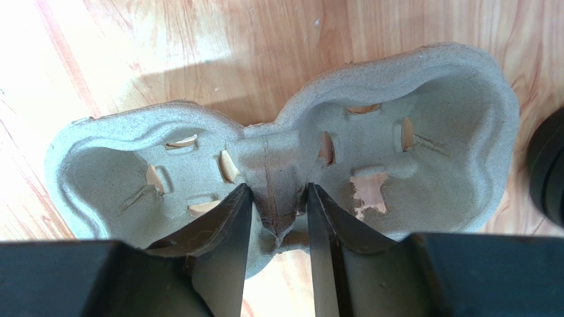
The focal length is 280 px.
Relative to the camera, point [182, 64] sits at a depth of 151 millimeters.
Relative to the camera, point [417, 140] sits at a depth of 161 millimeters.
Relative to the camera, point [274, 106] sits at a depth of 159 millimeters.
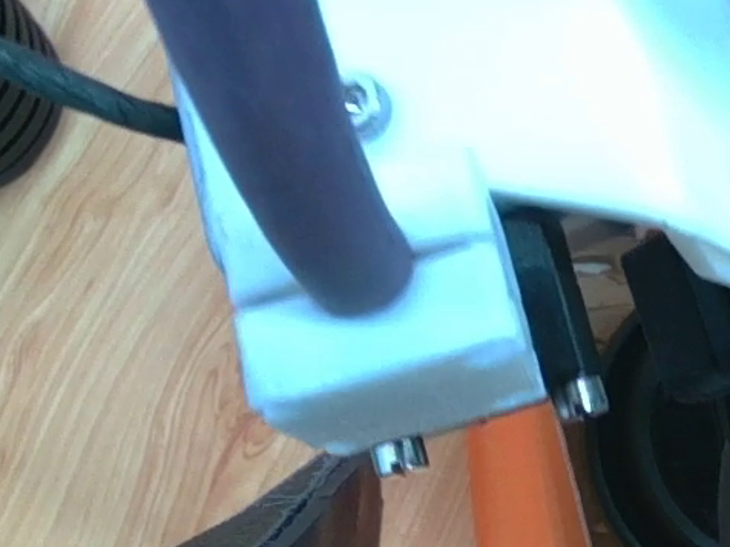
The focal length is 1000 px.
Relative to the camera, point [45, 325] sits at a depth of 411 millimeters.
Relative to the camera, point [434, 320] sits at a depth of 79 millimeters.
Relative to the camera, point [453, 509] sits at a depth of 384 millimeters.
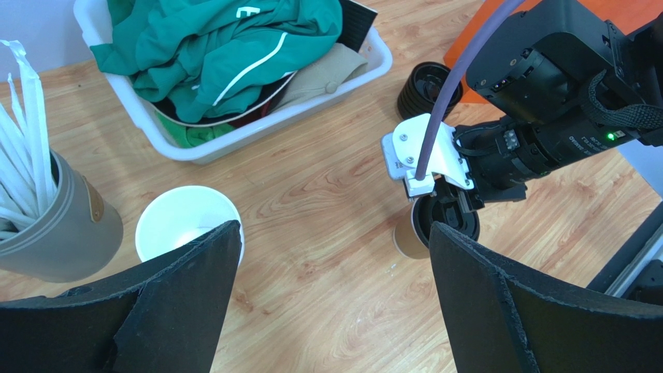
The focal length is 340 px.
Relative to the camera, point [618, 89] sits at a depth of 195 millimeters.
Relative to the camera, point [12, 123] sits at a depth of 269 millimeters.
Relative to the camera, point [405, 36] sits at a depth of 675 millimeters.
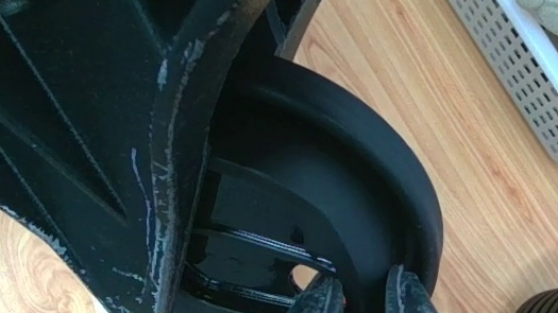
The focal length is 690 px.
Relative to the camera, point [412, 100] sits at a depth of 457 millimeters.
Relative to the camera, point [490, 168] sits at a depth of 453 millimeters.
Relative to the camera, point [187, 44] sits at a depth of 90 millimeters.
